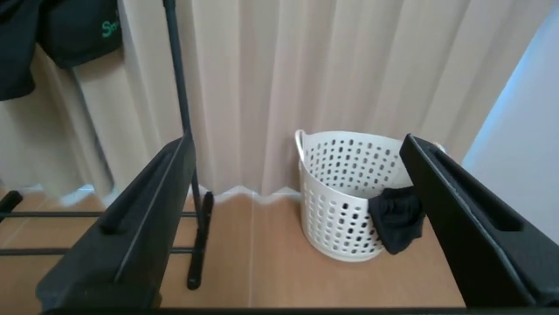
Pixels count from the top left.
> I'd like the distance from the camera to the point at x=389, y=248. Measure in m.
0.783
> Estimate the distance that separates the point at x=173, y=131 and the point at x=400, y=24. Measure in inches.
32.7
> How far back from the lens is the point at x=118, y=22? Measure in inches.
31.1
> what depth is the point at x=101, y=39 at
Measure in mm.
765
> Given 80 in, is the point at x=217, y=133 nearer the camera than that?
yes
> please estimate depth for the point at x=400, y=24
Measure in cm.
83.0
